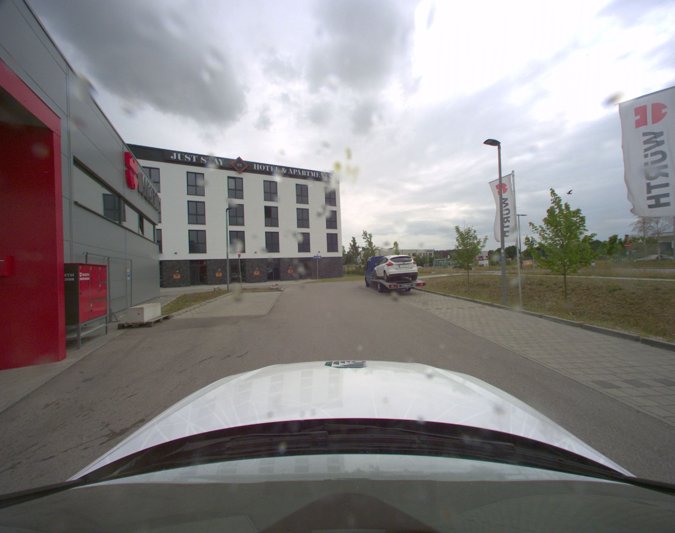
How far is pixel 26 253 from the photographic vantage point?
168 inches

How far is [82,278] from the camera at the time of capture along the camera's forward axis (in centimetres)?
517

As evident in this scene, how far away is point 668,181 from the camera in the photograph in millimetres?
7693

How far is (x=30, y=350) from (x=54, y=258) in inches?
61.1

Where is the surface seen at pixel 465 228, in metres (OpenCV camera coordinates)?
(8.68, -2.51, 17.76)

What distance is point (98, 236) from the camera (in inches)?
294

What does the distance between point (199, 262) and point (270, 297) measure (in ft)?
61.3

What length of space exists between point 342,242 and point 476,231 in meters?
20.8

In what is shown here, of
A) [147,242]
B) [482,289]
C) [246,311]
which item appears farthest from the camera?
[482,289]

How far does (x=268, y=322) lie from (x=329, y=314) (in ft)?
6.50

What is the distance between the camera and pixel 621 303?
10.7 meters

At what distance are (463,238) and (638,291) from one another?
794 cm

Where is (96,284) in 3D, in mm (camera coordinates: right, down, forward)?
(-5626, 444, 5781)

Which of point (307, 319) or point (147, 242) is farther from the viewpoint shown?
point (147, 242)

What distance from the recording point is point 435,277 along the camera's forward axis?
23.1 metres

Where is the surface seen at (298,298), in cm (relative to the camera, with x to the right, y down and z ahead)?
(-225, 171, 1299)

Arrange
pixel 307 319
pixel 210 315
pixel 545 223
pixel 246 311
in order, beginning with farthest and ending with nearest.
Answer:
1. pixel 545 223
2. pixel 246 311
3. pixel 210 315
4. pixel 307 319

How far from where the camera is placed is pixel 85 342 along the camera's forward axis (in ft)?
18.4

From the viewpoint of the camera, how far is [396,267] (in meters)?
13.4

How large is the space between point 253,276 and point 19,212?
26630 mm

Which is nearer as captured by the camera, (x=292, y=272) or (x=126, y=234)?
(x=126, y=234)

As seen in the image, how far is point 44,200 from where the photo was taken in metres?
4.35

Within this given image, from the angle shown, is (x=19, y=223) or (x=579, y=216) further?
(x=579, y=216)
